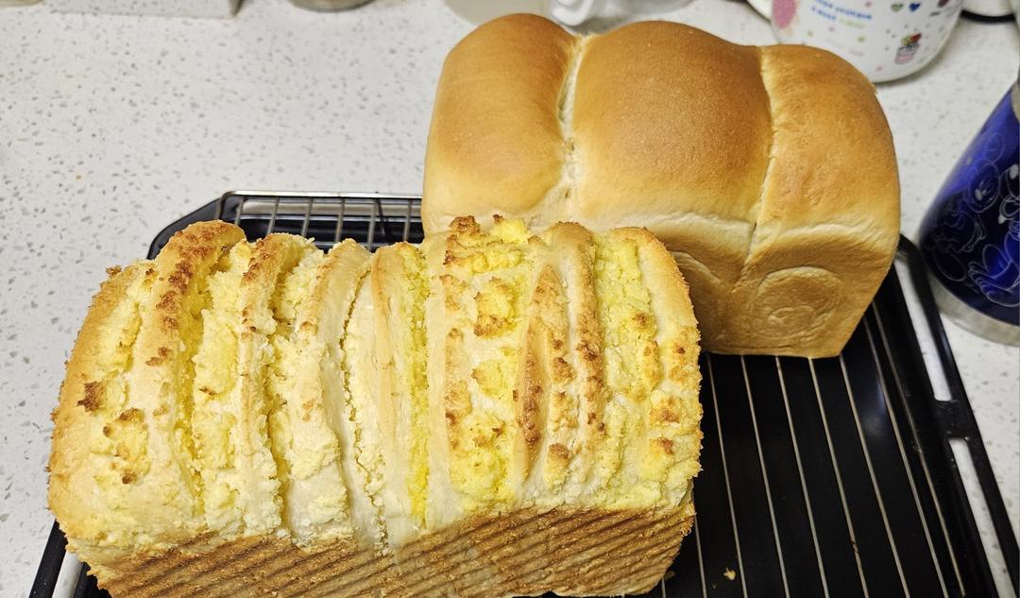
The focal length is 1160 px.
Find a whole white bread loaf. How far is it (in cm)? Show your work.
Position in the image: (683, 165)
Opposite edges: (442, 84), (894, 239)
Size in pixels = √((894 - 442)² + (239 - 84)²) = 478 px
Actual size ≈ 18.5 cm
Distance = focal length × actual size / size in pixels = 1160 × 18.5 / 478 = 44.9 cm
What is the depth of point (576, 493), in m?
0.373
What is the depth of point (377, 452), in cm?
37.0
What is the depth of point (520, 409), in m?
0.362
